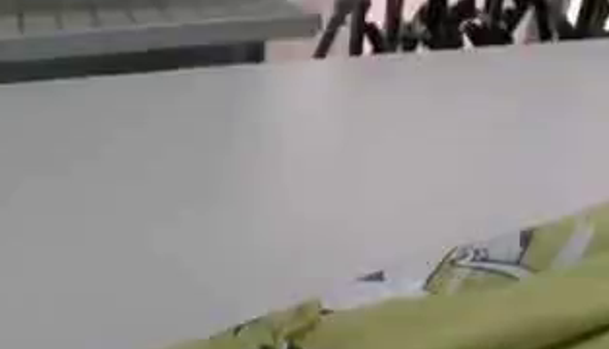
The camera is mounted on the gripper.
Estimate the camera's range to point [416, 282]. Measure in inches. Round it. Spell it out.
Answer: Twelve inches
I'd like the distance from the camera to point [241, 163]. Measure in inches. Round it. Spell it out.
Answer: Seventeen inches
Report the point-to-point distance between point [10, 216] and point [540, 256]. Measure in inches. Round it. Spell it out.
Answer: Eleven inches
In the actual world, point [416, 282] is how far from point [241, 163] (inches)? Round it. Spell it out.
Answer: Six inches
Tell me how far into the scene point [183, 309] sits, measured from the camera. Measure in inches. Round it. Spell it out.
Answer: Eleven inches
Give the depth of point [10, 216] relative to the camera. Measure in inches. Round it. Spell it out.
Answer: Fourteen inches
From where this photo was taken, how far away is point [540, 256] (inches)? Round it. Spell it out.
Answer: Thirteen inches
